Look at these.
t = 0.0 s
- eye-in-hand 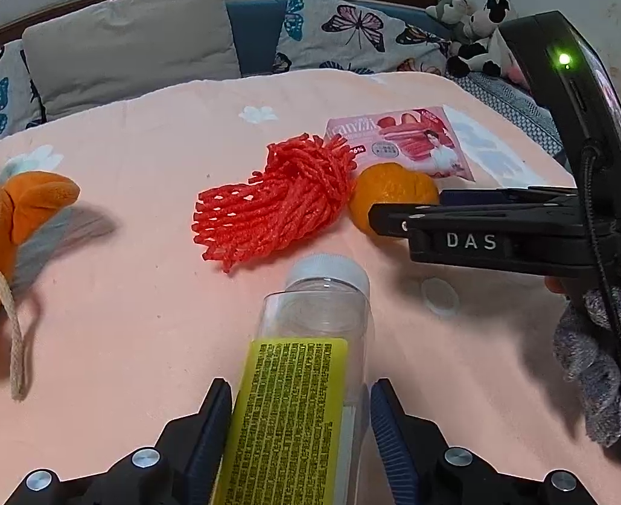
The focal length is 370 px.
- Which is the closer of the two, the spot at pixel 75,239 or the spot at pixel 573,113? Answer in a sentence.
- That would be the spot at pixel 573,113.
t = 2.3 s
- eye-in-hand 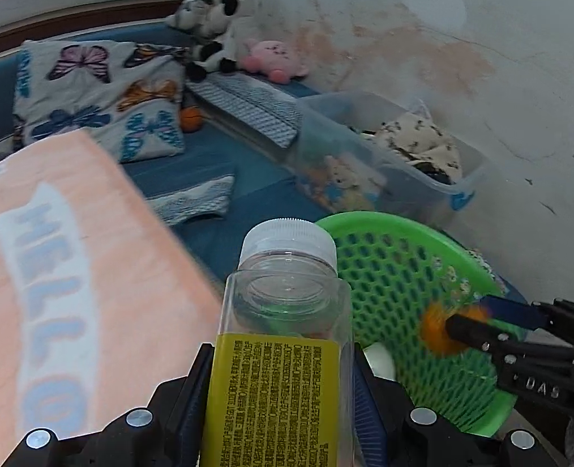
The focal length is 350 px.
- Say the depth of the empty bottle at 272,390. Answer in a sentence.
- That's 9 cm.
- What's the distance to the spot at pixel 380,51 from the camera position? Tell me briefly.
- 89 cm, roughly.
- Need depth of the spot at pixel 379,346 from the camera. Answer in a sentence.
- The camera is 47 cm from the spot at pixel 379,346.
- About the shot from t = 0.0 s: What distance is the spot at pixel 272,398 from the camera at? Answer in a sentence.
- It's about 10 cm away.
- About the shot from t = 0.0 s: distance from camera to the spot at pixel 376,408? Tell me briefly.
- Approximately 10 cm.
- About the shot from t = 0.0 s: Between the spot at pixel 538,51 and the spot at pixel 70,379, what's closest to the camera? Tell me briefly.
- the spot at pixel 538,51
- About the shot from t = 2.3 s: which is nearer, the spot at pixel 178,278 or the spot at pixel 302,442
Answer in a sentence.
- The spot at pixel 302,442 sits closer.
